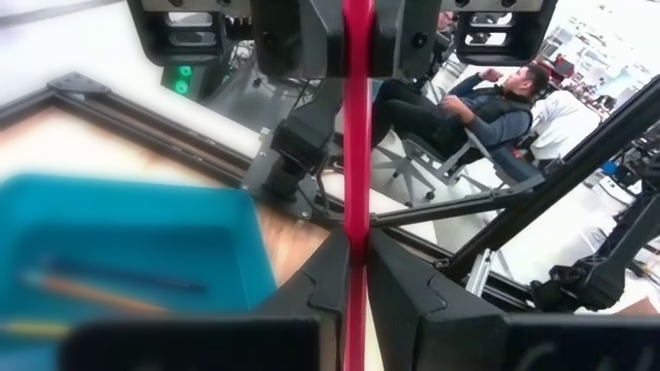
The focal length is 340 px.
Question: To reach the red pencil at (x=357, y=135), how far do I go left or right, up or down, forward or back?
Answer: The fingertips need to go 0.003 m left, 0.038 m up and 0.006 m back.

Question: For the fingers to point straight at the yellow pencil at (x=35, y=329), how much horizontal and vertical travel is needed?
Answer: I'd say 0.283 m left and 0.169 m down.

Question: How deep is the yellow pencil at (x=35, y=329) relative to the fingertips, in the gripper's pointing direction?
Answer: Approx. 0.143 m.

